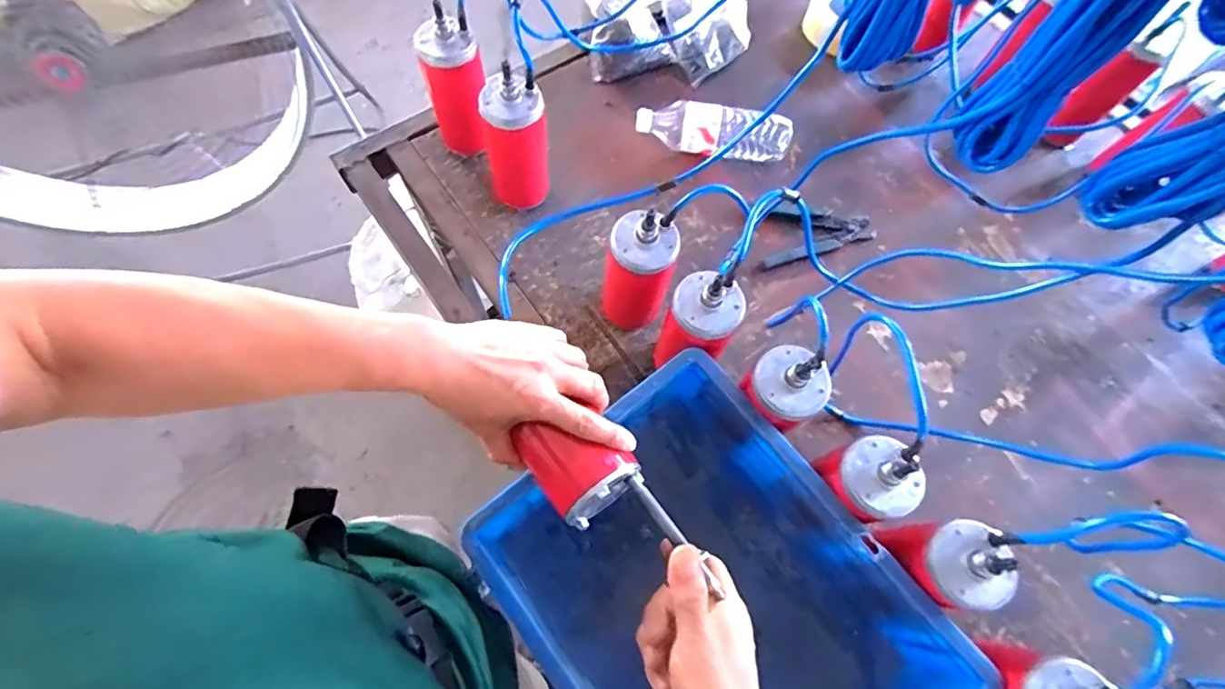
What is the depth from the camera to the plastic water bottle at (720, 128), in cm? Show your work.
Edge pixels: (636, 120), (791, 140)
Real size across the view ~ 23.5 cm
Size in the image = sqrt((791 - 636)**2 + (140 - 120)**2) = 156 px
Focal length ~ 550 px
Depth = focal length * real size / size in the image = 550 * 23.5 / 156 = 82.9 cm
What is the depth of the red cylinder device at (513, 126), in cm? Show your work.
Edge pixels: (505, 60), (529, 208)
Real size across the view ~ 19.5 cm
Size in the image = sqrt((529 - 505)**2 + (208 - 60)**2) = 150 px
Depth = focal length * real size / size in the image = 550 * 19.5 / 150 = 71.5 cm
